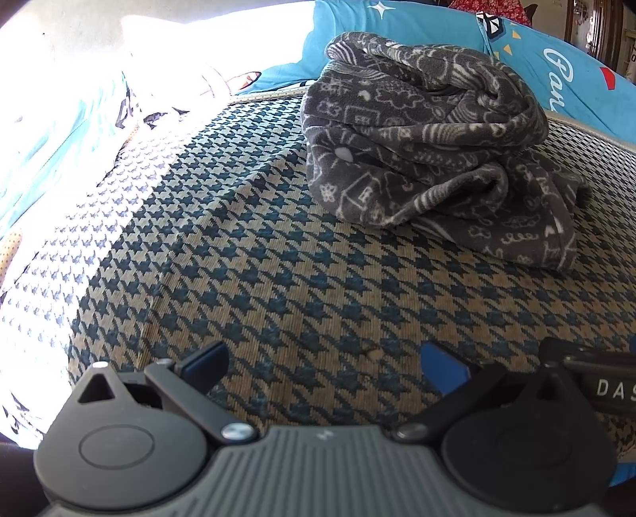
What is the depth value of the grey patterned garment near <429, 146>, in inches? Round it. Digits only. 8
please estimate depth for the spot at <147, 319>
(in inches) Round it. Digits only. 7
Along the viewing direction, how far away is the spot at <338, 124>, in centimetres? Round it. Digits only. 23
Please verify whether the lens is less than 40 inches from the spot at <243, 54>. Yes
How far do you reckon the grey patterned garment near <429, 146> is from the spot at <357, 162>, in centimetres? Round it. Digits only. 6
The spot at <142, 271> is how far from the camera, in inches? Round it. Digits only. 8
